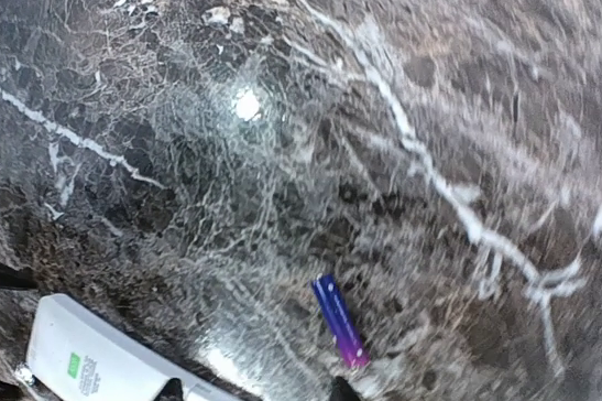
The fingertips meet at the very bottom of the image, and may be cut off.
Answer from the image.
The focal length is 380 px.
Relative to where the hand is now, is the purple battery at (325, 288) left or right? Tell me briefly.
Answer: Right, no doubt.
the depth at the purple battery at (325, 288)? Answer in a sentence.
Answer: It's 0.160 meters away.
